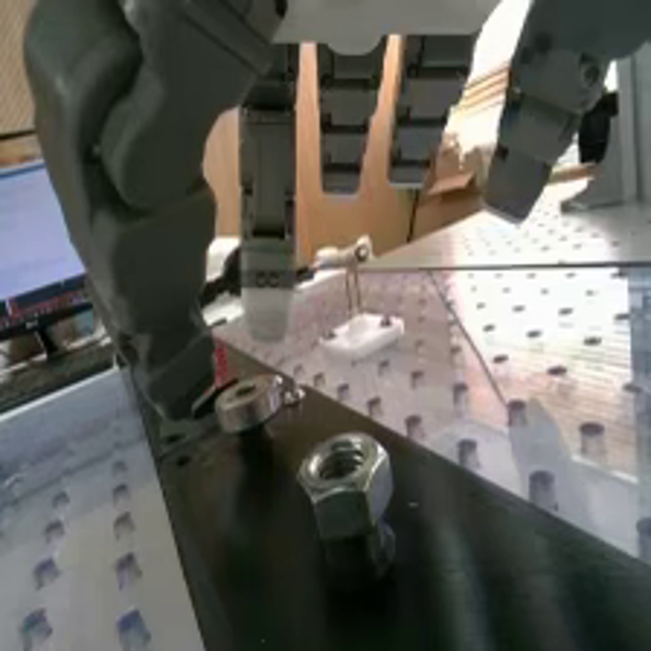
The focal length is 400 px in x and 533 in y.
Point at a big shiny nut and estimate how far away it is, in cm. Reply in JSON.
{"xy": [347, 480], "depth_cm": 7.9}
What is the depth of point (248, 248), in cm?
13.7
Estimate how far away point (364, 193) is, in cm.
303.5
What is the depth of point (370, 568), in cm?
8.2
